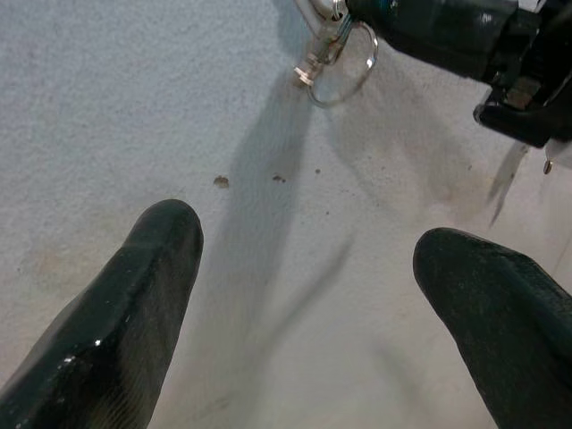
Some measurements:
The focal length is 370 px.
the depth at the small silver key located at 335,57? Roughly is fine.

19 centimetres.

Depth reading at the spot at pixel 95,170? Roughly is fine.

16 centimetres.

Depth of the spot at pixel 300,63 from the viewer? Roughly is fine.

19 centimetres.

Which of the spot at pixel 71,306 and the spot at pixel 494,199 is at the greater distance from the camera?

The spot at pixel 494,199.

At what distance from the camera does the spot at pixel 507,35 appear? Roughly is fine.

13 centimetres.

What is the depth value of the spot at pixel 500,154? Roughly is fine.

31 centimetres.

